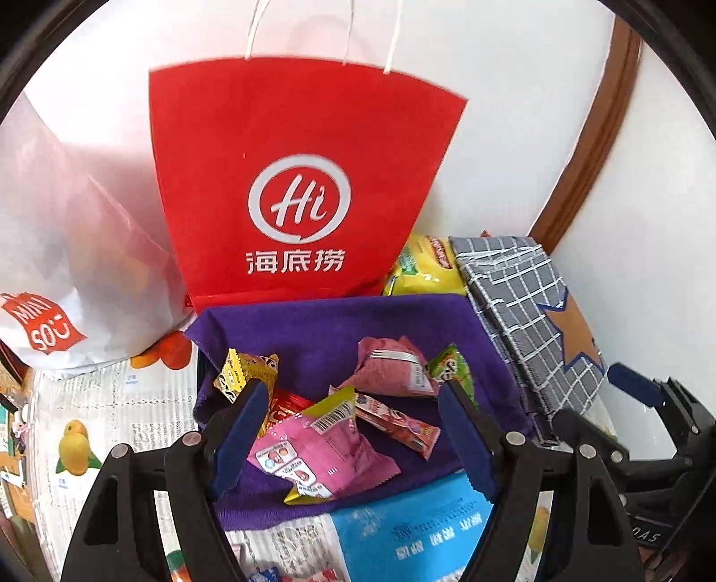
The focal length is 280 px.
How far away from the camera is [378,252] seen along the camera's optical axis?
276mm

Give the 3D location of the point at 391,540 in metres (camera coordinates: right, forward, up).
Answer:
(0.027, 0.145, -0.164)

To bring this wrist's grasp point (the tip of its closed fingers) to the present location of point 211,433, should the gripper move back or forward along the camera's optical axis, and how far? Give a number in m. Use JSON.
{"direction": "back", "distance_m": 0.057}

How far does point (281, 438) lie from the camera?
0.606 feet

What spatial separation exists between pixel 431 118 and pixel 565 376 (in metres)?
0.409

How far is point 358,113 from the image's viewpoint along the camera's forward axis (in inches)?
6.12

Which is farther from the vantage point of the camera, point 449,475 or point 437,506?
point 449,475

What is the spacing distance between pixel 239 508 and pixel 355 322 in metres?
0.234

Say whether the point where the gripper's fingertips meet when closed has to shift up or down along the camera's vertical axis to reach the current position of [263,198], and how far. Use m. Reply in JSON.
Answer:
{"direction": "up", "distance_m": 0.123}

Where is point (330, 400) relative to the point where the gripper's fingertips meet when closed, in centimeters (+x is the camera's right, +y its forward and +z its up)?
(-1.8, 7.6, -3.5)

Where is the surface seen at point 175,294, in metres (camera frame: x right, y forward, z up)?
(-0.198, 0.260, 0.018)

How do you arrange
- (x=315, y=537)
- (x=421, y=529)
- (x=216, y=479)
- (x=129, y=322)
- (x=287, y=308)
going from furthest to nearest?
(x=287, y=308)
(x=129, y=322)
(x=315, y=537)
(x=421, y=529)
(x=216, y=479)

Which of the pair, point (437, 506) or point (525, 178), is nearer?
point (437, 506)

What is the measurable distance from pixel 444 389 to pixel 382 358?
5.87 inches

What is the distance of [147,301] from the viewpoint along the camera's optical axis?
21.7cm

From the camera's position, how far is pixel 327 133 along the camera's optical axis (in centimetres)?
16.3

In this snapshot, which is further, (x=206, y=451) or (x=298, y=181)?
(x=298, y=181)

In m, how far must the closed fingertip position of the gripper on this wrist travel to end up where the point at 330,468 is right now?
0.089

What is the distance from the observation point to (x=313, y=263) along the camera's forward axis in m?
0.264

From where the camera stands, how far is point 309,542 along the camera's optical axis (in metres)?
0.175

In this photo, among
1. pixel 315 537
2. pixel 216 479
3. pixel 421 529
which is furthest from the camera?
pixel 315 537

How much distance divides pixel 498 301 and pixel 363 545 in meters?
0.320

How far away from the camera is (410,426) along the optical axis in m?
0.242

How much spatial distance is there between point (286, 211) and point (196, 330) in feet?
0.478

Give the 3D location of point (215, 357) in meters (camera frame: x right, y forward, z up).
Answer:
(-0.134, 0.242, -0.045)

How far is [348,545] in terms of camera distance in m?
0.140

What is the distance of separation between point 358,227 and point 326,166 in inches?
2.77
